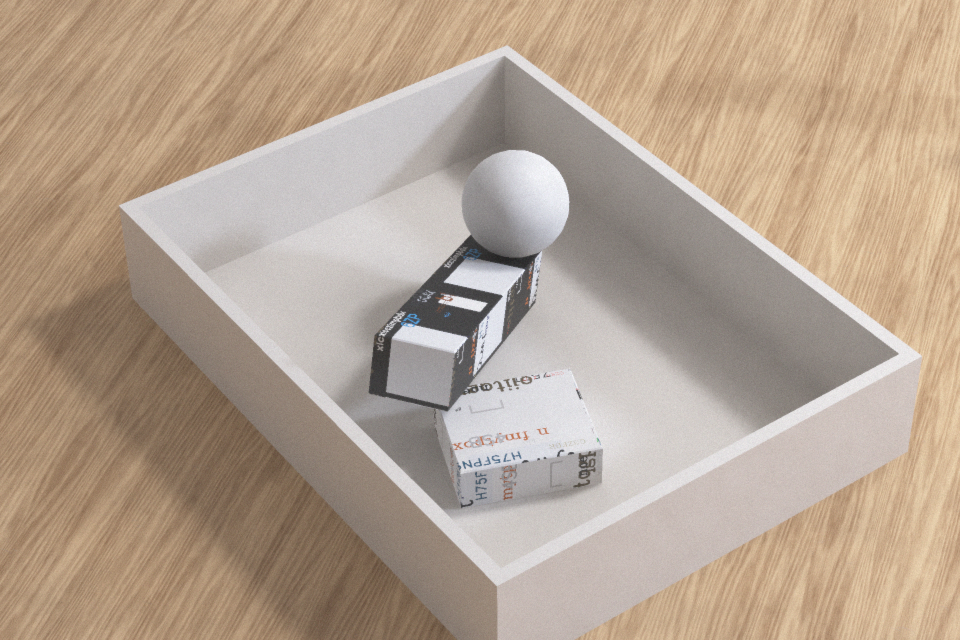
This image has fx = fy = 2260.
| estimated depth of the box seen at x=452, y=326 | 1.30 m |
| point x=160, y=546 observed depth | 1.29 m |
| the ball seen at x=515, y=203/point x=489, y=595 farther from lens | the ball seen at x=515, y=203 |
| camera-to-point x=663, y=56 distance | 1.66 m |
